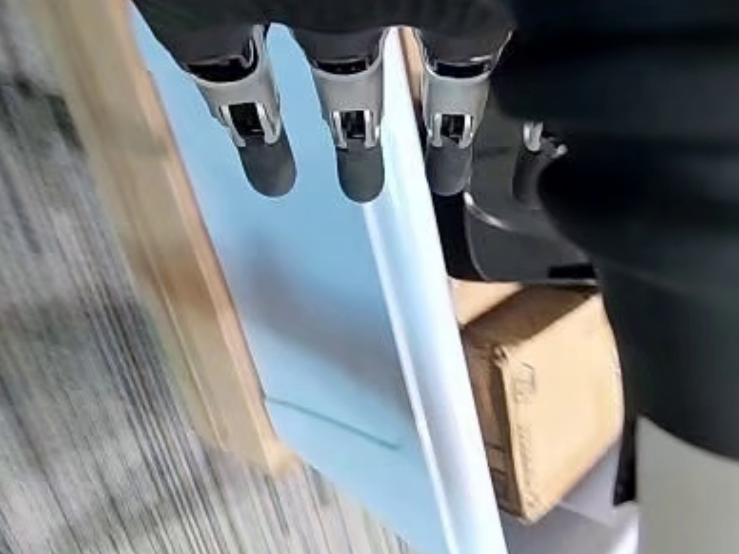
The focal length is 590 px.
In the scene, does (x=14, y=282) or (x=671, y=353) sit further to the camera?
(x=14, y=282)

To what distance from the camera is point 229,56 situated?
4.86 inches

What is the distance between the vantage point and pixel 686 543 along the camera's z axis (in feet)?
0.218

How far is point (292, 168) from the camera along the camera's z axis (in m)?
0.179

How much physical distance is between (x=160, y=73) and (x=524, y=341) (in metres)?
0.303

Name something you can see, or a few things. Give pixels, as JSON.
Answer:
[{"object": "flat wooden board", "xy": [160, 189]}]

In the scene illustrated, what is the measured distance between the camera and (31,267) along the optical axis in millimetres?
531

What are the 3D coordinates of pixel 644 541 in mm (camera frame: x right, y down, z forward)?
(35, 34, 73)

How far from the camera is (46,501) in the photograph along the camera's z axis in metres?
0.548

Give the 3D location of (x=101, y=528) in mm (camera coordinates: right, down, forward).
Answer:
(-259, 245, 575)

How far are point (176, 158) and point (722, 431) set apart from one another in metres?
0.439

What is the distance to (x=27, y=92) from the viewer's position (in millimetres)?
522

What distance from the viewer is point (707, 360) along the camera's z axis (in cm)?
5.7

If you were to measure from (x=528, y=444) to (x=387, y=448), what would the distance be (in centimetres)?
8.5

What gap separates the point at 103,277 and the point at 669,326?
575 mm

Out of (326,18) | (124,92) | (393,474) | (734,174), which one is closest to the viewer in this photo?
(734,174)

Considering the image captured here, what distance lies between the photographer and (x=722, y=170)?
50 mm

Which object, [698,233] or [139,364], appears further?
[139,364]
